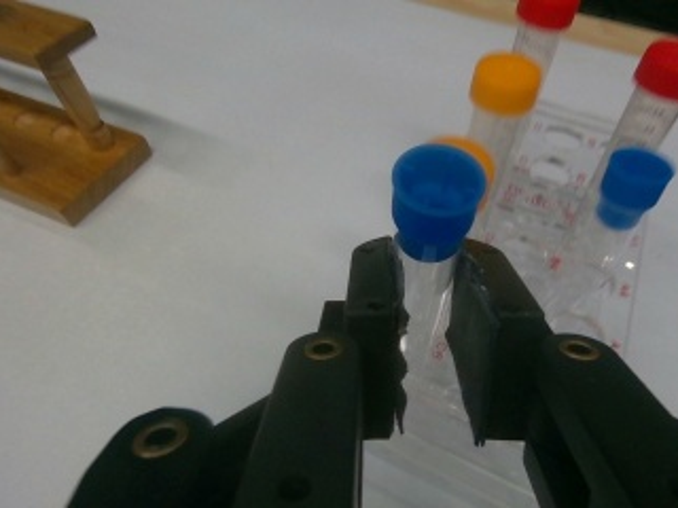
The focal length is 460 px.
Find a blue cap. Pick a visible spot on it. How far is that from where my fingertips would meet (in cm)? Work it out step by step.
Where the fingertips would meet: at (414, 280), depth ≈ 11.2 cm
Blue cap: at (437, 174), depth ≈ 8.0 cm
Ahead = object depth - fingertip depth = 8.0 - 11.2 = -3.2 cm
Right of the fingertips ≈ 0.1 cm
Down from the fingertips ≈ -2.0 cm
Total distance = √(ahead² + right² + down²) = √((-3.2)² + 0.1² + (-2.0)²) = 3.8 cm
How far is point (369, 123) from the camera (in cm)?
31.5
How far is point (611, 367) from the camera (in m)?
0.07
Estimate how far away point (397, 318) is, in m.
0.08
